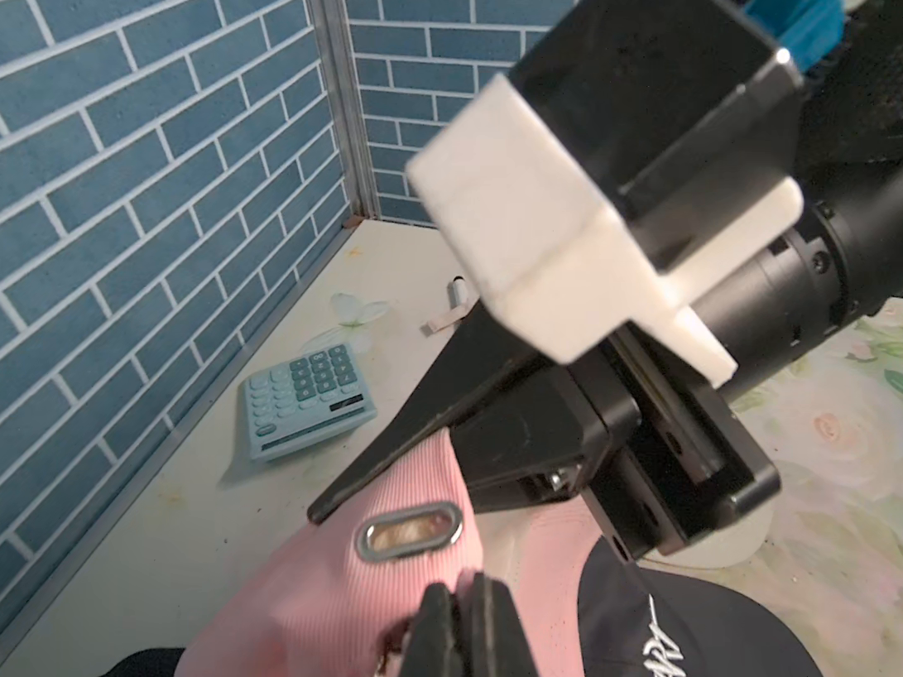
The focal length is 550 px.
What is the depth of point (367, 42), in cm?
76.6
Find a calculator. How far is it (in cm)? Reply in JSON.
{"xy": [306, 398], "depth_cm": 56.1}
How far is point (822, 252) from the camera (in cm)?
15.3
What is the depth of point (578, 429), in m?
0.122
